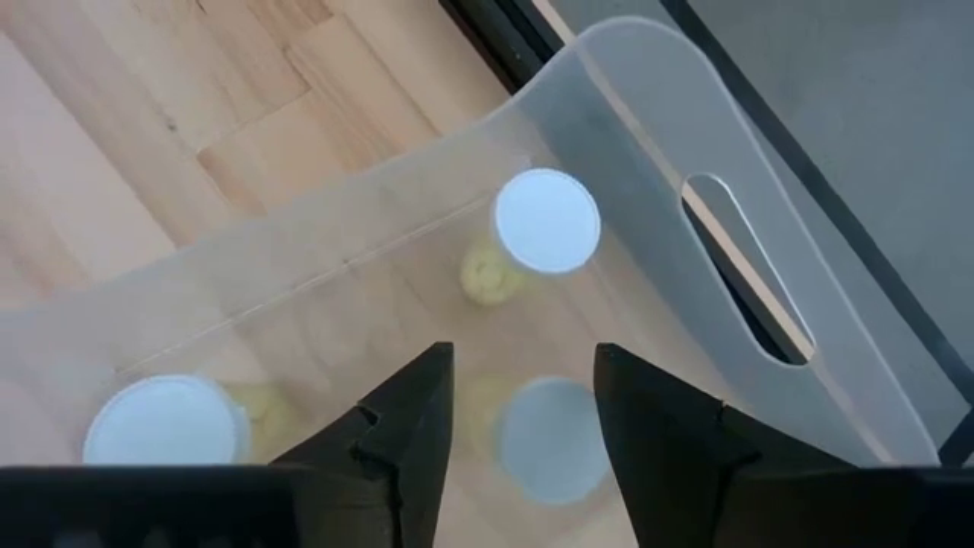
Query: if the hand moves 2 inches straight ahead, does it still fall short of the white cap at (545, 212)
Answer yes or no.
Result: no
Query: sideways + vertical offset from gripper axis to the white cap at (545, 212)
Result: right by 0.2 inches and up by 1.1 inches
